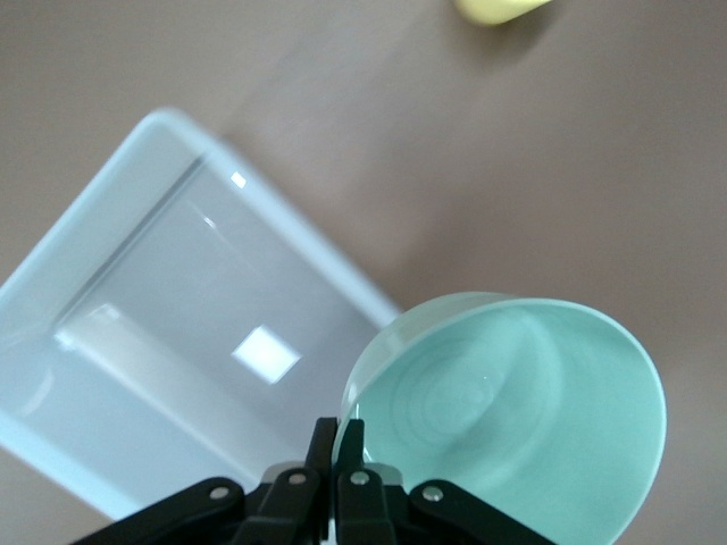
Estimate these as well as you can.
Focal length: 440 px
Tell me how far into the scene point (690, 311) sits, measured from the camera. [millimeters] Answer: roughly 394 mm
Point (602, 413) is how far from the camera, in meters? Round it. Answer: roughly 0.18 m
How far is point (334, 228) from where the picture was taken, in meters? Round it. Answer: roughly 0.36 m
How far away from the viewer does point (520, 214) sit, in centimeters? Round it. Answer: roughly 37 cm
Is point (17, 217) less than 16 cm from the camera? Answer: no
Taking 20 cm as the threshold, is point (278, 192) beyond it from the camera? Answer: yes
